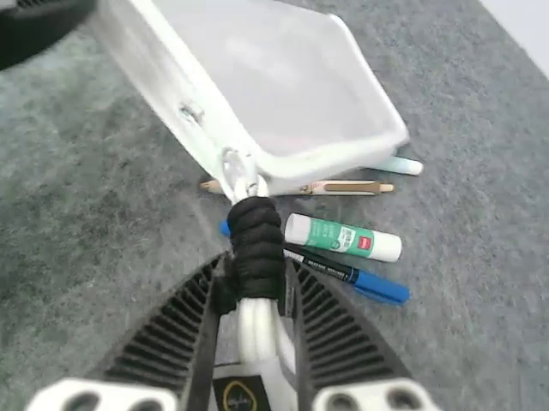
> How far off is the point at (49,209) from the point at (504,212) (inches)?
~13.7 inches.
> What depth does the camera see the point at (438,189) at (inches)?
~12.7 inches.
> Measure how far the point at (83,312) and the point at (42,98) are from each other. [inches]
~5.8 inches.
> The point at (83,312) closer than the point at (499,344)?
Yes.
